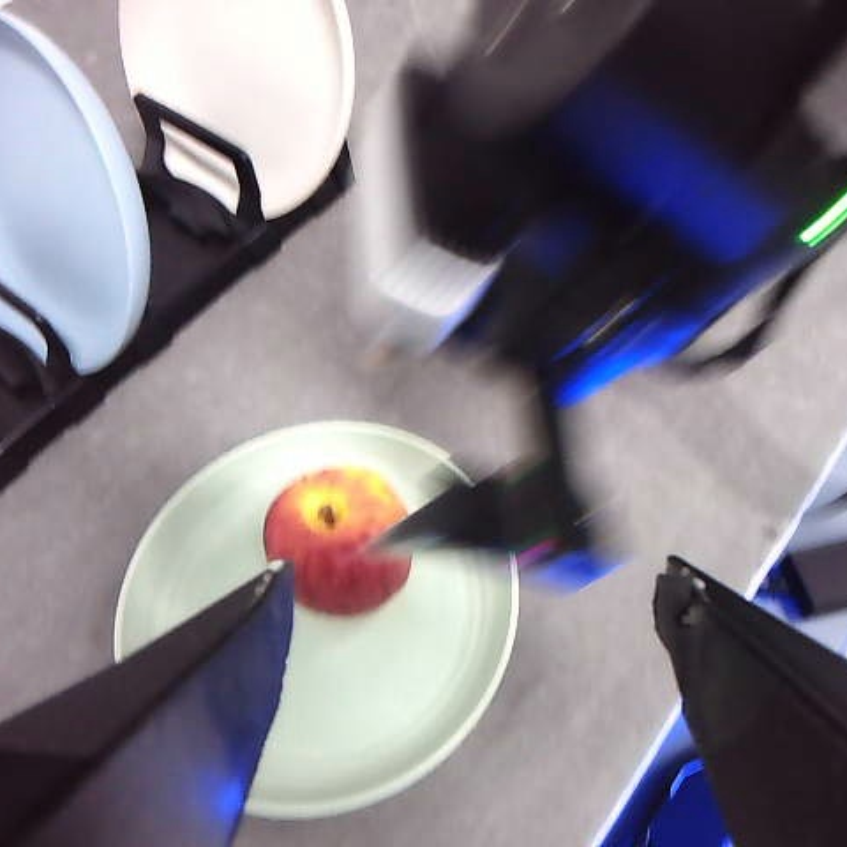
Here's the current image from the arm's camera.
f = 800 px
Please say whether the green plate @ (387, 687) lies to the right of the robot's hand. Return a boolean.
False
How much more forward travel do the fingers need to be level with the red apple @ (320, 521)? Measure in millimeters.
Roughly 220 millimeters.
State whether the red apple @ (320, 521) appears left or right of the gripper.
From what I can see, left.
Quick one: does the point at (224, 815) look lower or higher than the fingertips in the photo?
In the photo, the point at (224, 815) appears lower than the fingertips.
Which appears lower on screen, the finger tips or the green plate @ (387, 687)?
In the picture, the green plate @ (387, 687) appears lower than the finger tips.
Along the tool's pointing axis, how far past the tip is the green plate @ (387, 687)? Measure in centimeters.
21.4 centimeters forward.
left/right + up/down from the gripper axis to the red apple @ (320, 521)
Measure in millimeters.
It's 73 millimeters left and 102 millimeters down.
